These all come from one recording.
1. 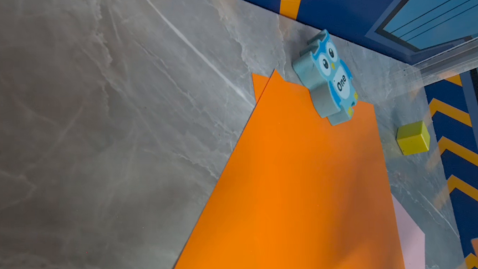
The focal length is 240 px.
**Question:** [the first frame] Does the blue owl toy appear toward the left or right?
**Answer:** Right.

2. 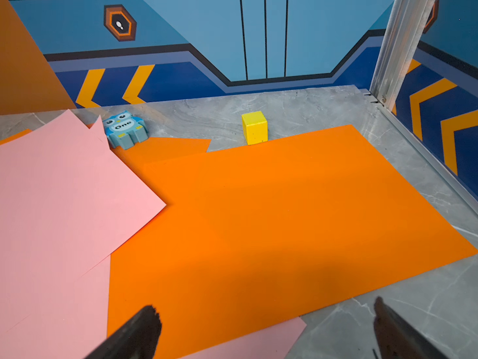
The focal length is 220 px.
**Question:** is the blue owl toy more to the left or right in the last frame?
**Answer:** Left.

